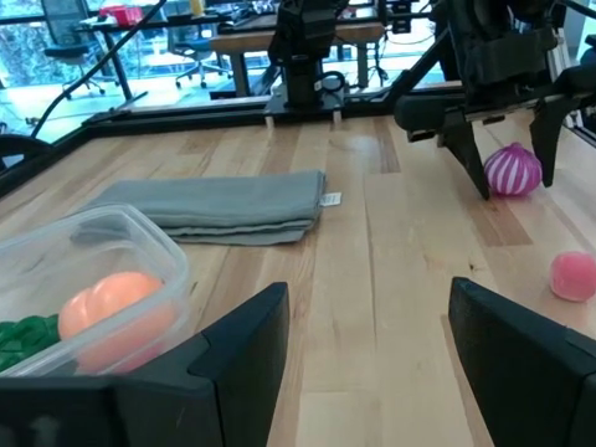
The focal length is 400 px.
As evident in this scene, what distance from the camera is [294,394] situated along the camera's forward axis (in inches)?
9.00

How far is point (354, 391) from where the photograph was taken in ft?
0.735

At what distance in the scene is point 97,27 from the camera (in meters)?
3.610

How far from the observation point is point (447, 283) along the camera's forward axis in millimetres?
289

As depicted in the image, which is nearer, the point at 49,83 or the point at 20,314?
the point at 20,314

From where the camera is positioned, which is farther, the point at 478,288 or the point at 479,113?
the point at 479,113

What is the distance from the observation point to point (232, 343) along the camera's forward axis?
0.232 feet

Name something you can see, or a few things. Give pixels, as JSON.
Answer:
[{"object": "orange ball", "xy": [114, 304]}]

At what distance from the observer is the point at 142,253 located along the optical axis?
24.7cm

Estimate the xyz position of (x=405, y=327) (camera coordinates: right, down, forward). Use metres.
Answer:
(0.071, 0.068, 0.259)

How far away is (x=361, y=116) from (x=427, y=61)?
0.418 feet

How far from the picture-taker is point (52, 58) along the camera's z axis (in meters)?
3.855

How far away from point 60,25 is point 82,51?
26.2 cm

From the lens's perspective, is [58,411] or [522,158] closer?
[58,411]

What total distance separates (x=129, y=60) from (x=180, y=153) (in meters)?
3.607

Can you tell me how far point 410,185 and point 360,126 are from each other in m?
0.215

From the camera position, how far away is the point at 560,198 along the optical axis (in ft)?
1.209

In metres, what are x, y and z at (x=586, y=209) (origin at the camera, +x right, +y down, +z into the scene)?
(0.266, -0.013, 0.348)
